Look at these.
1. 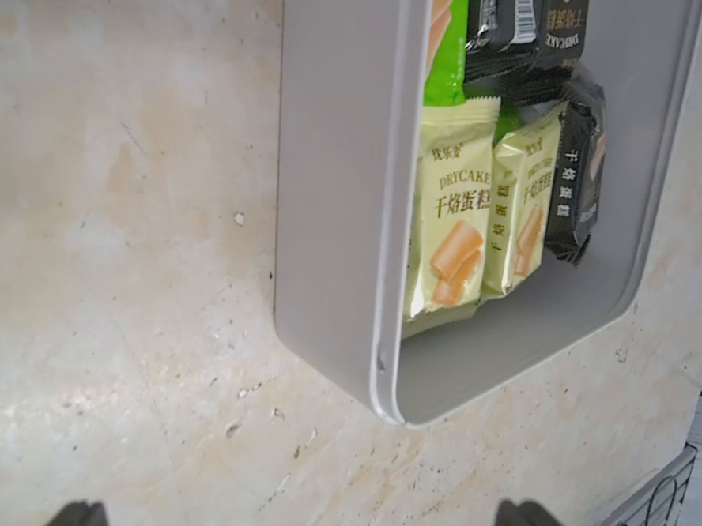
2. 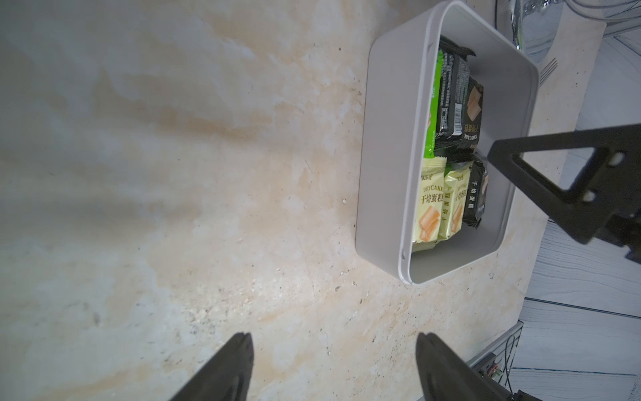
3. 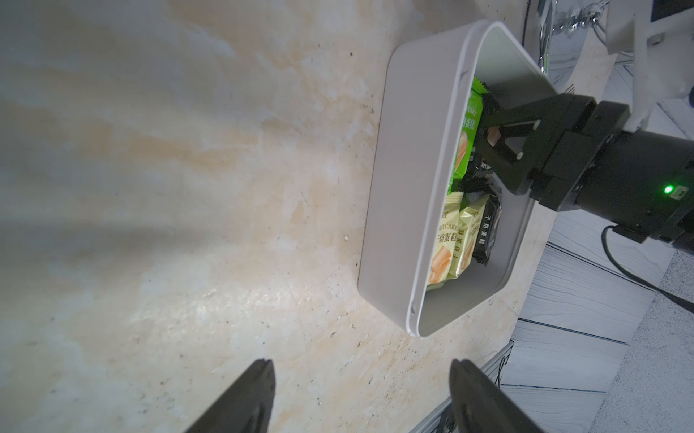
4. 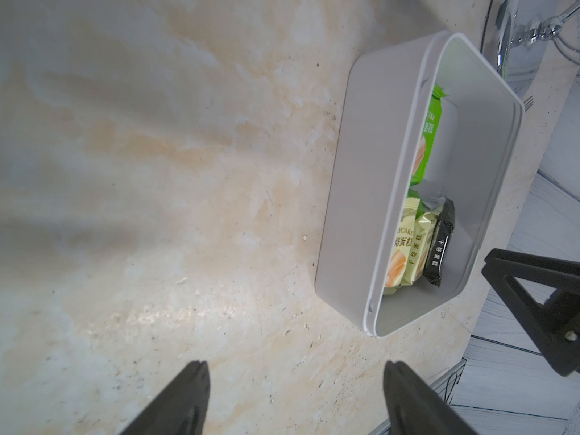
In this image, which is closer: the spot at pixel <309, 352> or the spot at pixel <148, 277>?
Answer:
spot at pixel <148, 277>
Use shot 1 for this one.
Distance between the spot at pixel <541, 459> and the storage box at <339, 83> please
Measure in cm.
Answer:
35
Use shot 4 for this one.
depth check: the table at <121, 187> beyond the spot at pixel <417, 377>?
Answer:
Yes
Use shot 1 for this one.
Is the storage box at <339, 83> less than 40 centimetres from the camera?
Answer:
Yes
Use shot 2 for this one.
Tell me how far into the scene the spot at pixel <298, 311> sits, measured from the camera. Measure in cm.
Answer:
19
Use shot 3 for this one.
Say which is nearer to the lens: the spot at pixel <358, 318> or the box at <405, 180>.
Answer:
box at <405, 180>
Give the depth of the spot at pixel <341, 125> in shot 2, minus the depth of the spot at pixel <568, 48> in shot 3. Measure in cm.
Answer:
-11
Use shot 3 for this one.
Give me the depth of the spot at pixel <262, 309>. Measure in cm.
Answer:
15
